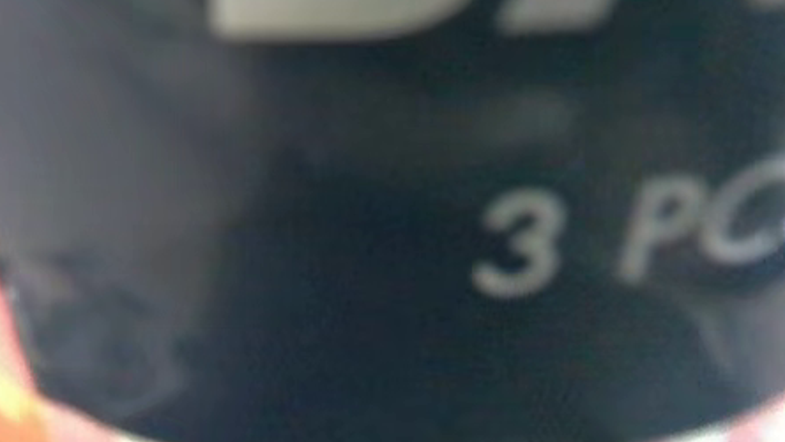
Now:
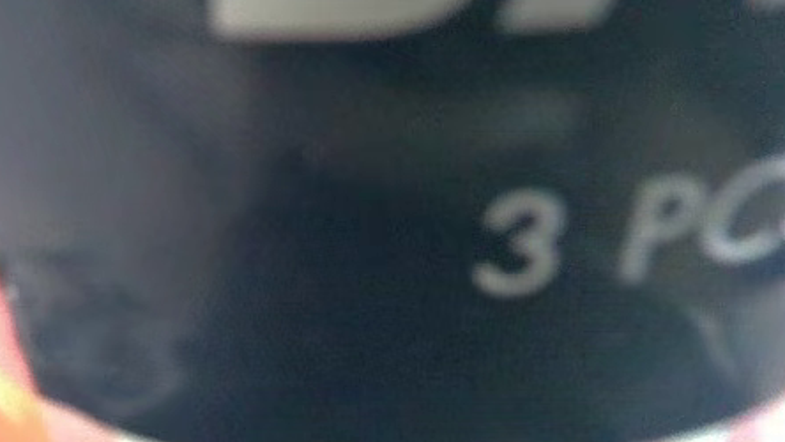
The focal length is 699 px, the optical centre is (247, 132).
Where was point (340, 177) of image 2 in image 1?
moved
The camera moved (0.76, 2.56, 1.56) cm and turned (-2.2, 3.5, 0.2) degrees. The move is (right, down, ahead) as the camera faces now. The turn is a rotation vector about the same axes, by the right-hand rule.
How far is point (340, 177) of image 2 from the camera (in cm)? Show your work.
Same point in image 1: it moved, so can't triangulate
Depth by eye ≈ 5.4 cm
